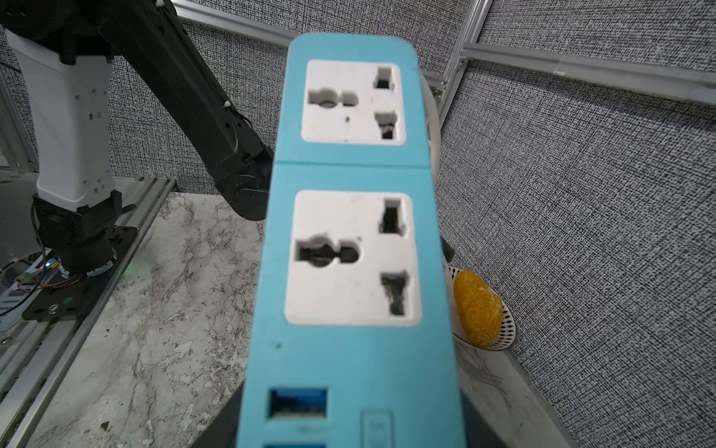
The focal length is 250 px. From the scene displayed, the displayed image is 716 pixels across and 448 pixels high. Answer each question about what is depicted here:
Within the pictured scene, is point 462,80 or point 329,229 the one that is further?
point 462,80

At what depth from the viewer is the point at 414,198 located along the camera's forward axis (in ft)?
0.239

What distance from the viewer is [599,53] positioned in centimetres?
43.2

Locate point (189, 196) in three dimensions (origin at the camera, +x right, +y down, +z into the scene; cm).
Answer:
(-43.4, -5.5, 67.7)

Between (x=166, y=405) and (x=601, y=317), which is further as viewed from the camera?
(x=601, y=317)

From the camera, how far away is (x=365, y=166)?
0.076 m

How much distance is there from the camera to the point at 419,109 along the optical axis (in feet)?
0.275

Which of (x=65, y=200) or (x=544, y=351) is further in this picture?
(x=544, y=351)

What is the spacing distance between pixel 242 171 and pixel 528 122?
59.7 centimetres

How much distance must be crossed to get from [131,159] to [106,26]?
560 mm

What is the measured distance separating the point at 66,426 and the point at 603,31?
36.71 inches

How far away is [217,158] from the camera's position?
0.282 metres

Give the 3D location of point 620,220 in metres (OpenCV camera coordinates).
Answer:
(0.436, 0.004, 0.401)

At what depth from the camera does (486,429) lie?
0.199 ft

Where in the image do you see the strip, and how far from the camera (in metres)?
[356,232], 0.069 metres

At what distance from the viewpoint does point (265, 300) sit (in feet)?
0.205

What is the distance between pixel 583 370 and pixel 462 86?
27.03 inches

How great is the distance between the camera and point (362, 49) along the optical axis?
91 millimetres
